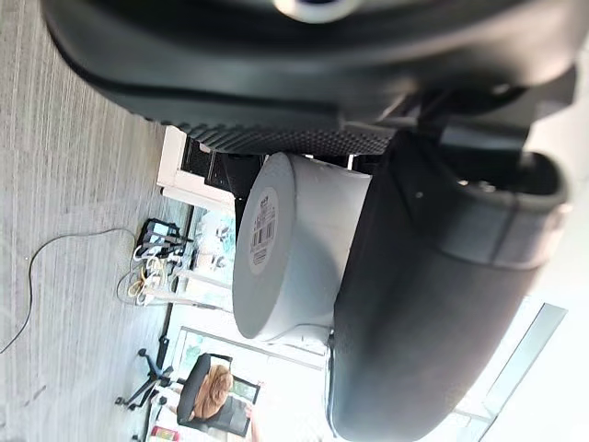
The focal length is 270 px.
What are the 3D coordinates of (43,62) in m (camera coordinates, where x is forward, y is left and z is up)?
(0.792, 0.784, 0.511)

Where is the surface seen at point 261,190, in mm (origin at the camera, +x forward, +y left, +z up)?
(99, 16, 16)

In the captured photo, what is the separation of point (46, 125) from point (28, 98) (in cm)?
9.5

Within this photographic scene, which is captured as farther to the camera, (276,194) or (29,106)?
(29,106)

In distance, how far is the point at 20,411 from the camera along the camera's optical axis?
1.057m

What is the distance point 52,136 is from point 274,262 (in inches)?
47.81

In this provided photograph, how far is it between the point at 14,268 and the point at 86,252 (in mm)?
304

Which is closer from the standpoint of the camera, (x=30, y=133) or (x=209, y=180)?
(x=30, y=133)

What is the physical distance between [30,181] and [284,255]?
3.947 ft

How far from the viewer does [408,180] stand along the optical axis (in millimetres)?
49

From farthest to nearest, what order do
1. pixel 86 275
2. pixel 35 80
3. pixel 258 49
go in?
pixel 86 275, pixel 35 80, pixel 258 49

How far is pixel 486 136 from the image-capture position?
0.148 feet

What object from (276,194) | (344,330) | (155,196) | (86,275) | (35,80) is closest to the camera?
(344,330)

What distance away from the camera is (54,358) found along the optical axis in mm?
1185

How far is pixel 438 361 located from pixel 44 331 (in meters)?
1.544

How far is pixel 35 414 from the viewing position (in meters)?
1.145

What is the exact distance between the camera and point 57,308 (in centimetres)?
112.6

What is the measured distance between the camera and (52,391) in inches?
48.26

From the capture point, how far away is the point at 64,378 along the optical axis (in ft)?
4.203

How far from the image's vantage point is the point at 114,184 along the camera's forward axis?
124.2cm

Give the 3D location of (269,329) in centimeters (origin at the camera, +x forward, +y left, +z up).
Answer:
(7.8, 1.1, -2.7)

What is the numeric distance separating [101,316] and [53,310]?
13.29 inches
